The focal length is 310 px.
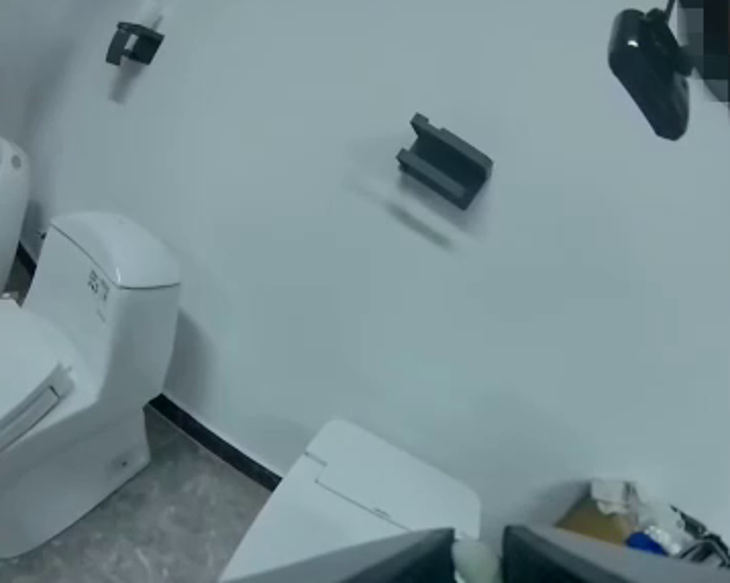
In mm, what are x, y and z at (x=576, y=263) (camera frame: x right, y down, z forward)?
(441, -84, 568)

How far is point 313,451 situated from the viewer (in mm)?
566

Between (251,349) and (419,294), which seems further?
(251,349)

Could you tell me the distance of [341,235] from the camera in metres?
0.754

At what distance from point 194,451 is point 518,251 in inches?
46.85

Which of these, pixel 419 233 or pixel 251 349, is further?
pixel 251 349

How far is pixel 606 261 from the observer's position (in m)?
0.540

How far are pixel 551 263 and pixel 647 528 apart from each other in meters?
0.711

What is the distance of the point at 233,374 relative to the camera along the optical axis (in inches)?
36.13

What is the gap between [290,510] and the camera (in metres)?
0.433

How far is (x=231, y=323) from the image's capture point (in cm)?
89.4

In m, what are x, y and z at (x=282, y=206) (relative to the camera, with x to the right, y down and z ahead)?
(-0.202, -0.206, 0.801)

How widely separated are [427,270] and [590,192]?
39.7cm

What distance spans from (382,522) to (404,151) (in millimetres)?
698

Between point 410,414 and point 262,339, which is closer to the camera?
point 410,414

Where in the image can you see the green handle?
(482, 577)

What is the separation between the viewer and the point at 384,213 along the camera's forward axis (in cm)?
71.4

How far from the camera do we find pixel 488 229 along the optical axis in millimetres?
635
